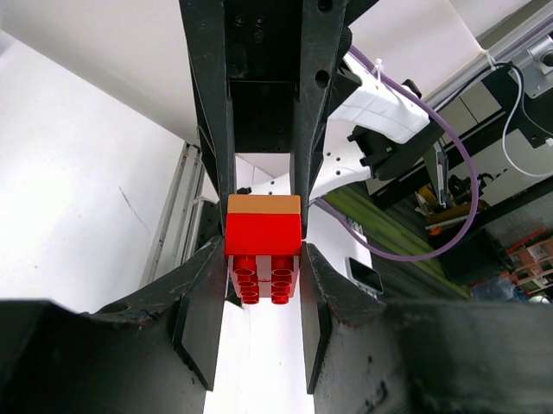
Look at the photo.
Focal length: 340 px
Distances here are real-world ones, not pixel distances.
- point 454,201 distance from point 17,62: 461.4 centimetres
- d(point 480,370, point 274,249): 11.2 centimetres
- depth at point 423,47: 65.3 centimetres
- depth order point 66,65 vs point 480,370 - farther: Point 66,65
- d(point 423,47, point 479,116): 286.5 centimetres
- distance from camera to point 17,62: 58.6 centimetres
